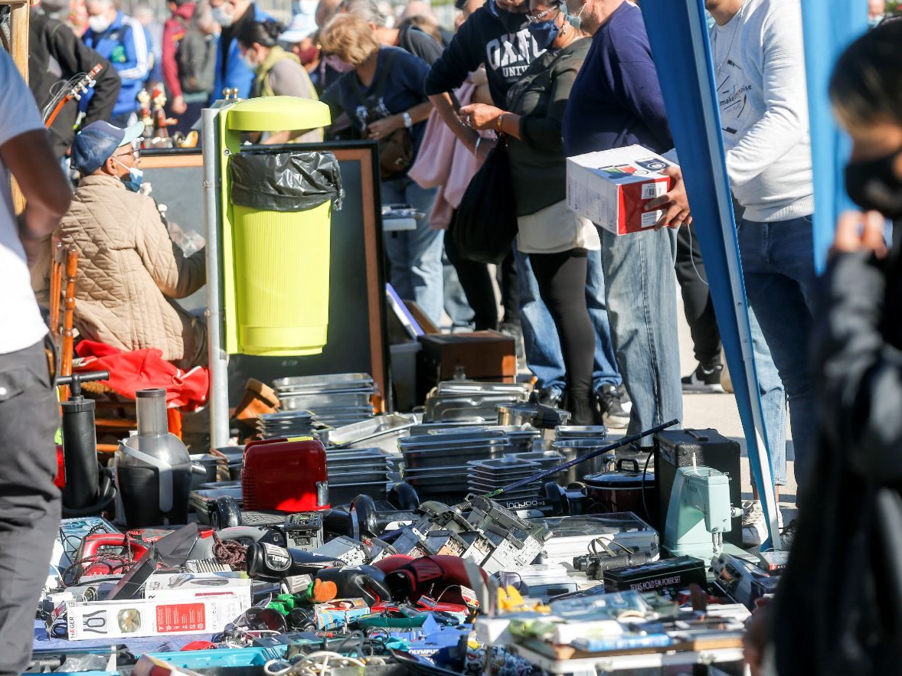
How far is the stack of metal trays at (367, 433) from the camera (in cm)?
1228.9
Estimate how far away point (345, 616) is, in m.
8.19
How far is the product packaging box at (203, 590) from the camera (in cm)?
846.1
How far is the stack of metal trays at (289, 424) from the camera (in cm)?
1238.3
